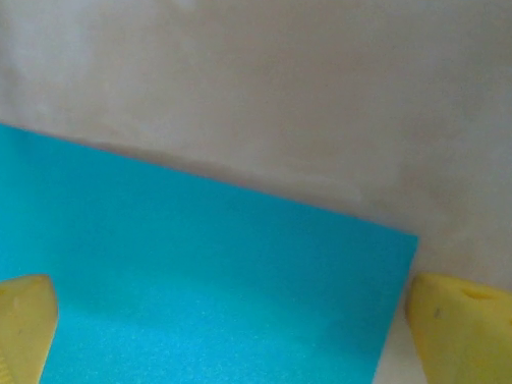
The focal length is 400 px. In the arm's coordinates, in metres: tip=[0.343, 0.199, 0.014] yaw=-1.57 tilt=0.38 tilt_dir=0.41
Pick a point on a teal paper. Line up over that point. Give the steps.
Teal paper: at (192, 279)
Where the gripper would land: (235, 286)
Error right in the picture ≈ -0.011 m
Error up in the picture ≈ 0.001 m
Picture right, in the arm's axes = (cos(yaw), sin(yaw)) = (cos(-1.57), sin(-1.57)) = (0.001, -1.000)
Picture up, in the arm's axes = (-sin(yaw), cos(yaw)) = (1.000, 0.001)
Move = error right × picture right + error up × picture up = -0.011 × (0.001, -1.000) + 0.001 × (1.000, 0.001) = (0.001, 0.011) m
Goal = tip + move = (0.343, 0.199) + (0.001, 0.011) = (0.344, 0.210) m
Distance to move = √(0.001² + 0.011²) = 0.011 m
Lined up before the move (within 0.02 m)? 0.011 < 0.02, so yes
